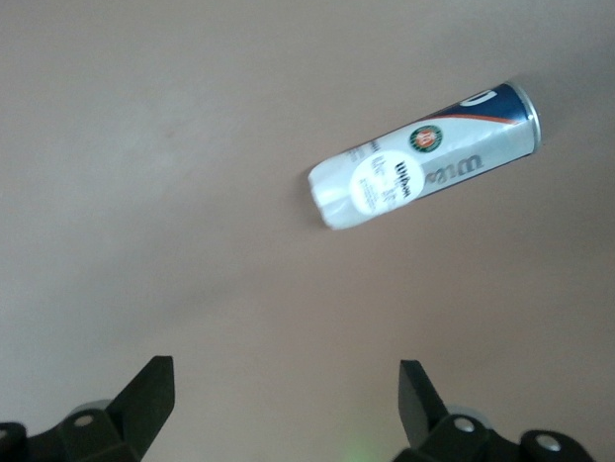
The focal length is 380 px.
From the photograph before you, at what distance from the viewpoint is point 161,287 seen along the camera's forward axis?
502 mm

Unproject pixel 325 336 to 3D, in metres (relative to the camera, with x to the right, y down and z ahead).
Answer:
(0.025, 0.142, 0.511)

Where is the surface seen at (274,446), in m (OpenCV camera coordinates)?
(-0.052, 0.337, 0.591)

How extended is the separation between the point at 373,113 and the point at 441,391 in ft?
1.277

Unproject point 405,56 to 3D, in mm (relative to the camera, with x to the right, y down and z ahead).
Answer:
(99, -175, 385)

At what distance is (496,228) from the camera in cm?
44.1

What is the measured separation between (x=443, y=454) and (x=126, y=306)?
0.512m

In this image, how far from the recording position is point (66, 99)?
0.424 meters

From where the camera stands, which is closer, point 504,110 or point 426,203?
point 504,110

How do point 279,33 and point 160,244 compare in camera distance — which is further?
point 160,244

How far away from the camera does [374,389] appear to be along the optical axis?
1.762ft

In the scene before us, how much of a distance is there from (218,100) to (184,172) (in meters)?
0.092

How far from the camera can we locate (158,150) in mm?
438

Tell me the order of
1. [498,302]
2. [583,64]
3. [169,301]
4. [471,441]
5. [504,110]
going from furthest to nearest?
[169,301]
[498,302]
[583,64]
[504,110]
[471,441]

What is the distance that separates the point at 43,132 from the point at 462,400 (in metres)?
0.636

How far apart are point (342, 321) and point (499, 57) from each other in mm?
347

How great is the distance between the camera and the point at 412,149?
13.90 inches

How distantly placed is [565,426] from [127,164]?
2.251ft

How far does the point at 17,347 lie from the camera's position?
21.93 inches

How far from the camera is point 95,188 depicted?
1.506ft

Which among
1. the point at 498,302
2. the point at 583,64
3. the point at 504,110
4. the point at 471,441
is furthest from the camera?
the point at 498,302

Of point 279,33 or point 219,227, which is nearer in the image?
point 279,33

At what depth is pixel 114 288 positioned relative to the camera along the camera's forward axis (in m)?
0.508
